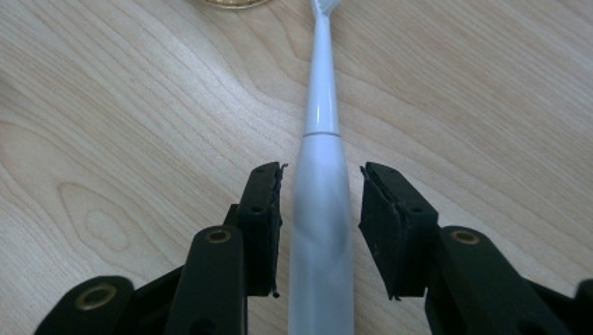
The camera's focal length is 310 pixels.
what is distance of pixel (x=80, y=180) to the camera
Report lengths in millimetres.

141 millimetres.

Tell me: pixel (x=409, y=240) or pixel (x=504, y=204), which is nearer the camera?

Pixel (x=409, y=240).

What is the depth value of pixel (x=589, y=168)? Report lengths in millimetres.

135 millimetres.

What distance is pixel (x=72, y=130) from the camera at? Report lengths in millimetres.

145 millimetres.

